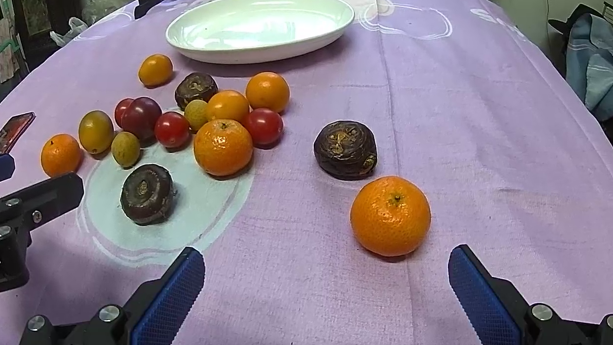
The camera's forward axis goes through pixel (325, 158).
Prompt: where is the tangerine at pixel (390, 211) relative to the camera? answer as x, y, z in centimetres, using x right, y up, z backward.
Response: 3.2, -2.4, -15.3

